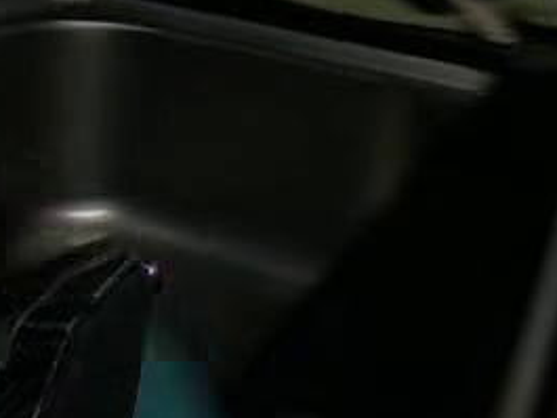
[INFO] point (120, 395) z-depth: 98 mm.
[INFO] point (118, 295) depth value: 99 mm.
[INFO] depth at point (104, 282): 96 mm.
